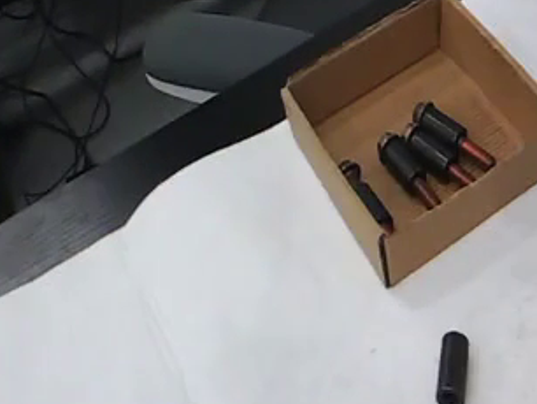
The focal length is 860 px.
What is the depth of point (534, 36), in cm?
65.7
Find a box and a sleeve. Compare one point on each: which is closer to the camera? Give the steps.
Box: pixel (469, 218), depth: about 53.3 cm
Sleeve: pixel (455, 369), depth: about 46.4 cm
Depths: 46.4 < 53.3
Closer: sleeve
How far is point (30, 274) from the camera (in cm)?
57.4
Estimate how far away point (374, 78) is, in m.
0.631
